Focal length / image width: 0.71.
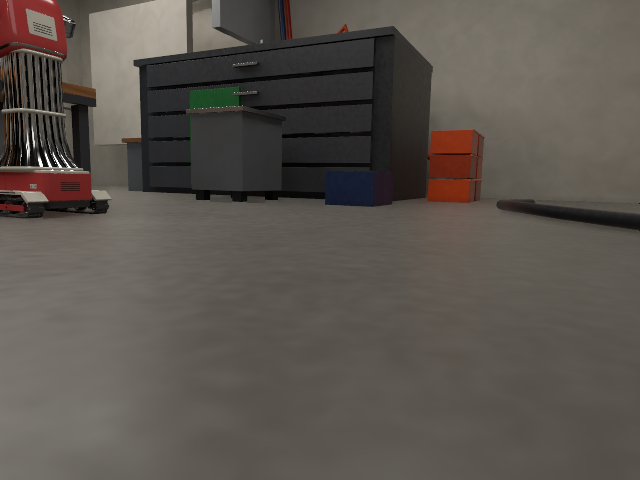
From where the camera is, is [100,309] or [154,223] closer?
[100,309]

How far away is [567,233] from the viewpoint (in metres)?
2.095

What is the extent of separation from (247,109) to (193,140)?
0.657 m

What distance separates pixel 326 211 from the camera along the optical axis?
323.0 centimetres

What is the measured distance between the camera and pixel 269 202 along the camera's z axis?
4.300 metres

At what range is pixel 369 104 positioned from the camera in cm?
485.2

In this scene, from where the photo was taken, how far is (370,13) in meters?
7.222

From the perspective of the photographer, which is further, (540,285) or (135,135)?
(135,135)

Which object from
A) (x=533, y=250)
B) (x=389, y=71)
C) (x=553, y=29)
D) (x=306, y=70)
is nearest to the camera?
(x=533, y=250)

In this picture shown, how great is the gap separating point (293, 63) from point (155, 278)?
15.341ft

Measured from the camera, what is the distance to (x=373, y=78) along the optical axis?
4825 mm

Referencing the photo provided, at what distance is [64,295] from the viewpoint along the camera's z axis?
2.761 ft

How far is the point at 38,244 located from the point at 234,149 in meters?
2.916

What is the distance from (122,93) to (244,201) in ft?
18.156

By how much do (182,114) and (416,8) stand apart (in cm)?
382.7

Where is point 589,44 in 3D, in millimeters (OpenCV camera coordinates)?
(3510, -2546, 6001)

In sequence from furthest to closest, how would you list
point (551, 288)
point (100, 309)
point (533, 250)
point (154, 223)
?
point (154, 223)
point (533, 250)
point (551, 288)
point (100, 309)

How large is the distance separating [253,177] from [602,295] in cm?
373.2

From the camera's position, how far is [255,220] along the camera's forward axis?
95.47 inches

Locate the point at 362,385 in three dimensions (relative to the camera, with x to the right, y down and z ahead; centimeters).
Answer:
(4.6, 15.7, 49.7)

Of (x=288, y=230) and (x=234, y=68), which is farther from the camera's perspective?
(x=234, y=68)

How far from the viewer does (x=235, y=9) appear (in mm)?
6983

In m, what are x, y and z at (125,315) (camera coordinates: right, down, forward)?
(-0.308, 0.119, 0.728)
